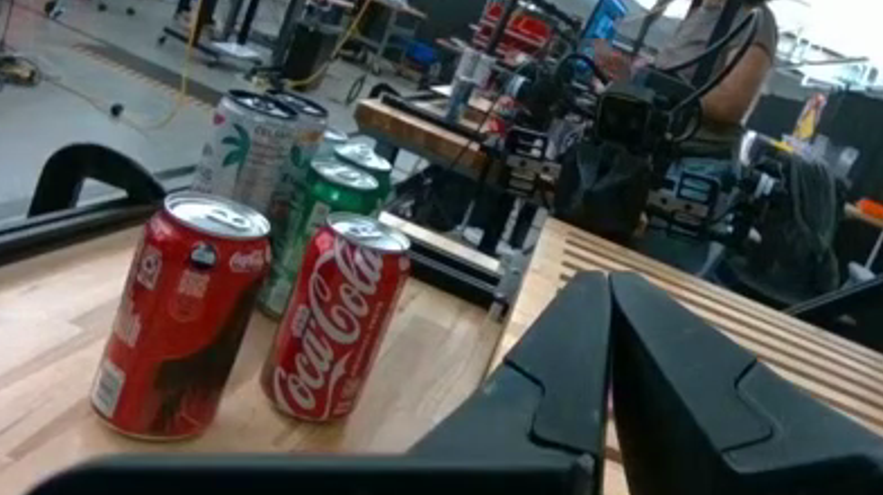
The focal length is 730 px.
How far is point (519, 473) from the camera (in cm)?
3.5
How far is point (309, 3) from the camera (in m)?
5.47
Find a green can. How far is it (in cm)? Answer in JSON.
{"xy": [357, 154], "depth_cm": 60.9}
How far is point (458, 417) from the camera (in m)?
0.06
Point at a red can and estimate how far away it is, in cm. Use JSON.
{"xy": [203, 255], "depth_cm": 37.8}
